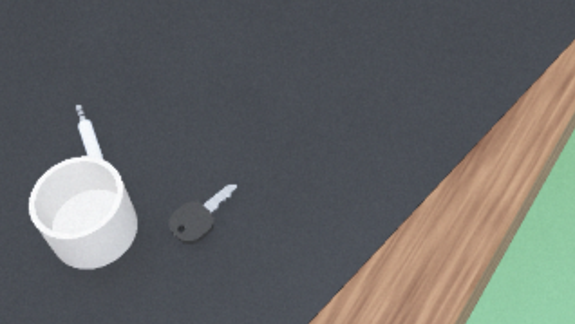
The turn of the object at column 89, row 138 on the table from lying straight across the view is 68 degrees.
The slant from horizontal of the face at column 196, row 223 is 1 degree.
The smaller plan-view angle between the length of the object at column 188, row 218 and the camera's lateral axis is 42 degrees.
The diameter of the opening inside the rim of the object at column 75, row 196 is 4.0 cm.
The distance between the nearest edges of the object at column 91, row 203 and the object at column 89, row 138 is 1.2 cm.
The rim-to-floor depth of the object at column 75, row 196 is 2.5 cm.
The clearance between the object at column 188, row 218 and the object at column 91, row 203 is 1.7 cm.
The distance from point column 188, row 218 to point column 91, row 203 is 5.1 cm.
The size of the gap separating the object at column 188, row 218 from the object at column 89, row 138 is 4.9 cm.
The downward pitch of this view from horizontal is 55 degrees.
